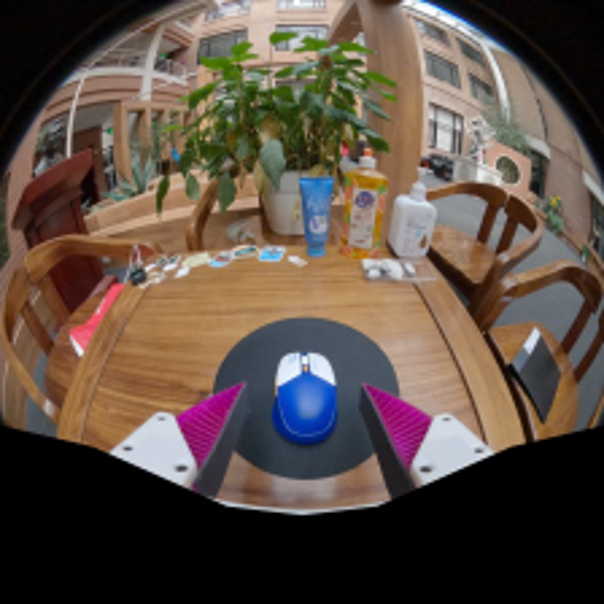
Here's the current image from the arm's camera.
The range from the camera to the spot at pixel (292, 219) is 841 mm.
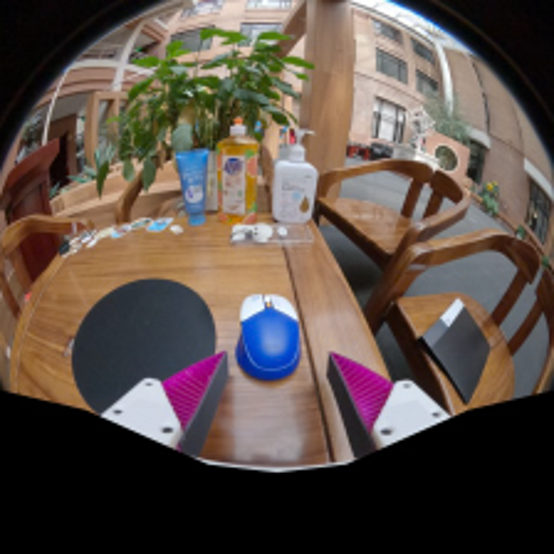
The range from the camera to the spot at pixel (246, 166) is 356 mm.
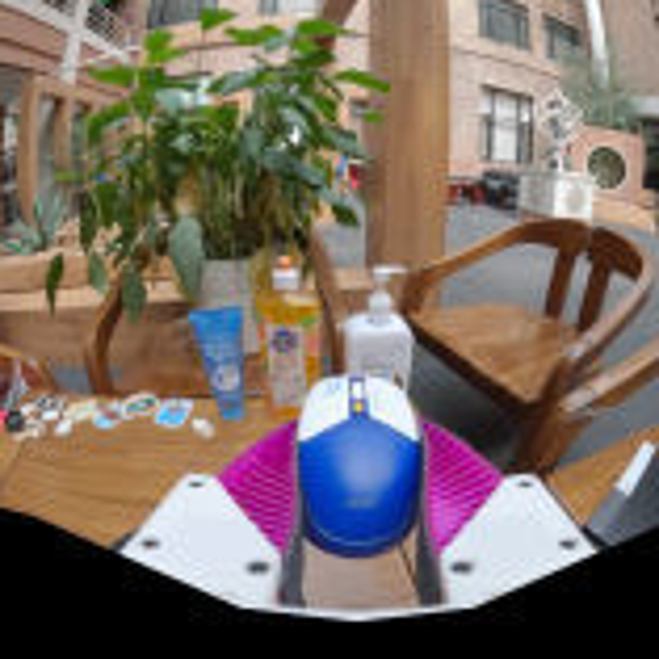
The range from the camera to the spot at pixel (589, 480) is 497 mm.
